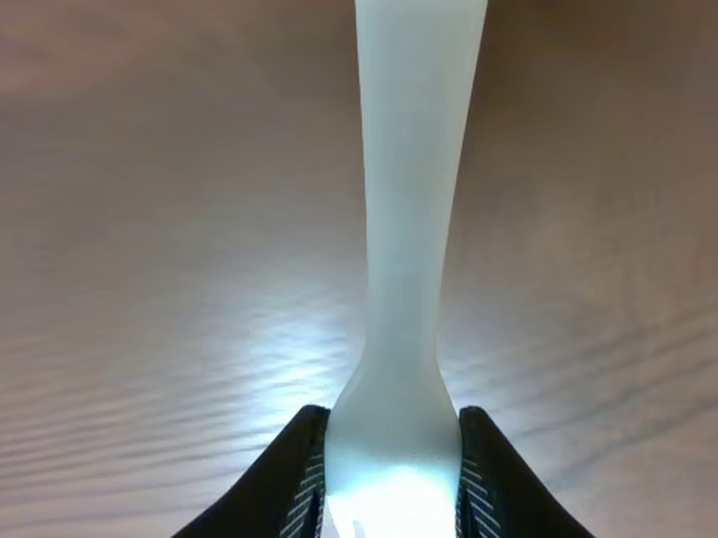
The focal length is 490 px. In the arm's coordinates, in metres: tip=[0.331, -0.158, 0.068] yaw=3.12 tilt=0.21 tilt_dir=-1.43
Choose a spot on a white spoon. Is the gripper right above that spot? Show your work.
White spoon: at (391, 449)
Spot straight below the gripper: (388, 445)
Offset right in the picture ≈ 0.000 m
Offset up in the picture ≈ -0.001 m
Picture right, in the arm's axes = (cos(yaw), sin(yaw)) = (cos(3.12), sin(3.12)) = (-1.000, 0.022)
Picture up, in the arm's axes = (-sin(yaw), cos(yaw)) = (-0.022, -1.000)
Move = offset right × picture right + offset up × picture up = 0.000 × (-1.000, 0.022) + (-0.001) × (-0.022, -1.000) = (0.000, 0.001) m
Target = tip + move = (0.331, -0.158) + (0.000, 0.001) = (0.331, -0.157) m
Distance to move = √(0.000² + 0.001²) = 0.001 m
Lined up (within 0.02 m)? 0.001 < 0.02, so yes
